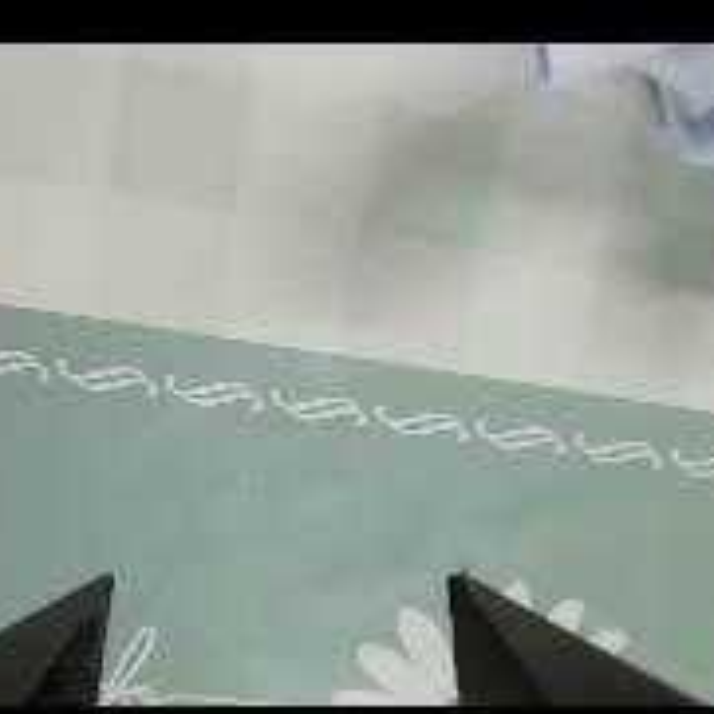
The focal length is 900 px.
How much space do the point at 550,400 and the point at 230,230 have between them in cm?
12.3

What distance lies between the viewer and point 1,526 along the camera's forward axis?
0.297m

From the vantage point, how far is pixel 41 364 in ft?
0.945

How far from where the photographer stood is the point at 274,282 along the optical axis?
294 millimetres

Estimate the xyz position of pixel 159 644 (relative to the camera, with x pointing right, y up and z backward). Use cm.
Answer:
(-7.1, -10.3, -31.4)

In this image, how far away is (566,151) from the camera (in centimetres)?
29.9

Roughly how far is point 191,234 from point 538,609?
0.183 metres

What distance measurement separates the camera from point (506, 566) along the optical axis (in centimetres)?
32.8

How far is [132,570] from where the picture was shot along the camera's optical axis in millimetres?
307

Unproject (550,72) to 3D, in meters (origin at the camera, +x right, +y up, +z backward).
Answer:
(0.058, 0.087, -0.291)

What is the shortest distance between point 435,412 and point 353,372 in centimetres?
3.2

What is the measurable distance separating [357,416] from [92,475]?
9.2 centimetres

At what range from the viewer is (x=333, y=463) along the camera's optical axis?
1.019 ft

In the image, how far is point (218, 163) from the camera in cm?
28.3

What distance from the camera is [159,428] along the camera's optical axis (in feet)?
0.980

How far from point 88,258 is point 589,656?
0.199m

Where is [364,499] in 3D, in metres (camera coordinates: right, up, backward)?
(0.003, -0.050, -0.315)

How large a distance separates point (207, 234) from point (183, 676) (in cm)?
15.9
